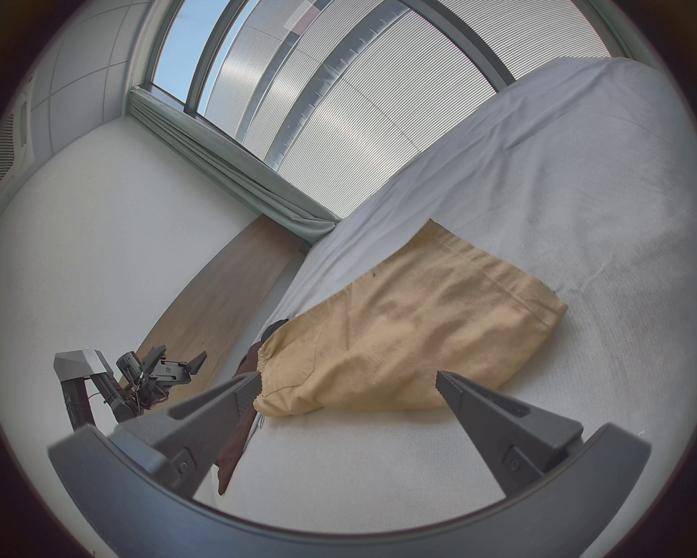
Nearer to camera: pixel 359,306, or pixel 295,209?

pixel 359,306

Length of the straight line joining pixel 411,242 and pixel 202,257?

1.167 meters

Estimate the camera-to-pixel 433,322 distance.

0.158 meters

